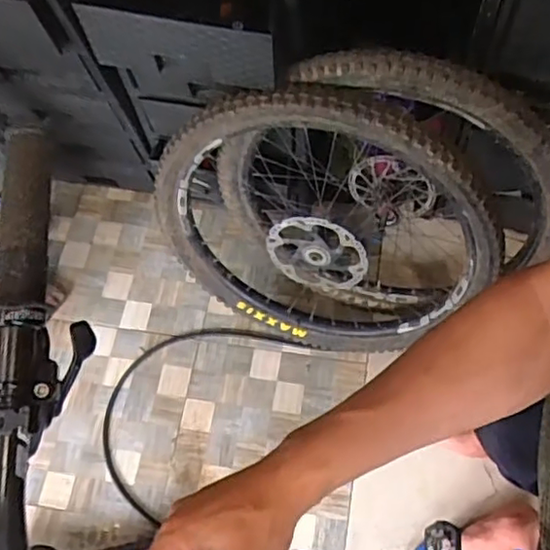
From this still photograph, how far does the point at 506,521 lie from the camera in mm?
1177

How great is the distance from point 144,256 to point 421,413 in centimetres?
121.9

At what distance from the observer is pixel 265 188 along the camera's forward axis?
122.0 cm

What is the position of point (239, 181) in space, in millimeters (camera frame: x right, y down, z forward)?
(-68, -186, 1192)

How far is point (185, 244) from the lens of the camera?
1294 millimetres

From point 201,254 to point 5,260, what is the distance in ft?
3.00

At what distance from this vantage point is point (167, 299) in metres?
1.52

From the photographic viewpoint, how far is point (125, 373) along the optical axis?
1461mm

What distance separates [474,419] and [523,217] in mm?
1065

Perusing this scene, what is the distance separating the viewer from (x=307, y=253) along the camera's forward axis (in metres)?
1.16

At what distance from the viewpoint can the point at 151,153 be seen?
4.513 feet

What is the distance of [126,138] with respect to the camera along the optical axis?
53.31 inches

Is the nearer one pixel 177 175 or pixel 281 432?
pixel 177 175

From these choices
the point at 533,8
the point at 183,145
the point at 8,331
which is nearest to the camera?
the point at 8,331

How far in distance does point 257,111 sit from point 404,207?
393 mm

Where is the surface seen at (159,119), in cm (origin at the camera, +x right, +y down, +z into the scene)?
(-23.8, -32.4, 125.0)

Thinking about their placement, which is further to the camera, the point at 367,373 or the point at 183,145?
the point at 367,373

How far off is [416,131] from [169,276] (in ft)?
2.78

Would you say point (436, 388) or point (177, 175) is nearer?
point (436, 388)

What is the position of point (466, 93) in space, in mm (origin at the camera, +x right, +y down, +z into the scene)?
(291, -275, 876)

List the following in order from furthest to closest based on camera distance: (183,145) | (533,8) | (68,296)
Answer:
(68,296) > (183,145) > (533,8)

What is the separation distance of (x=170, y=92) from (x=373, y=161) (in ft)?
1.35

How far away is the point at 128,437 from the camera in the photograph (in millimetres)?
1418
